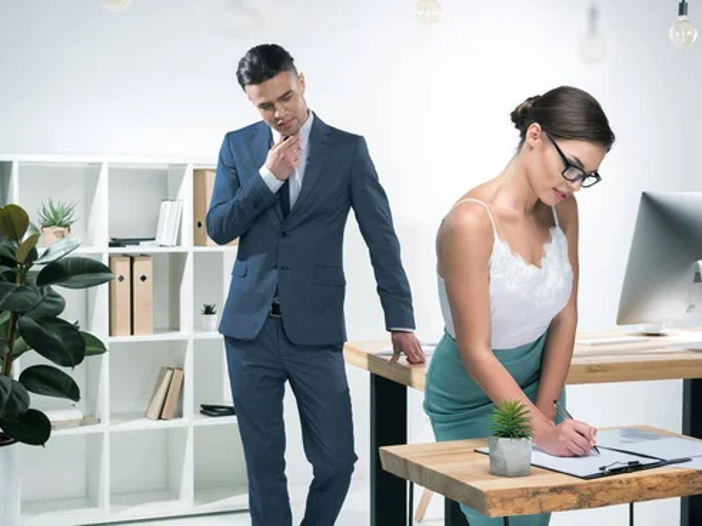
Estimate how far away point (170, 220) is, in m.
5.168
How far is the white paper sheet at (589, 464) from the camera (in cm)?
224.2
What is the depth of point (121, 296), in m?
5.031
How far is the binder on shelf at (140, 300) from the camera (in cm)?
507.4
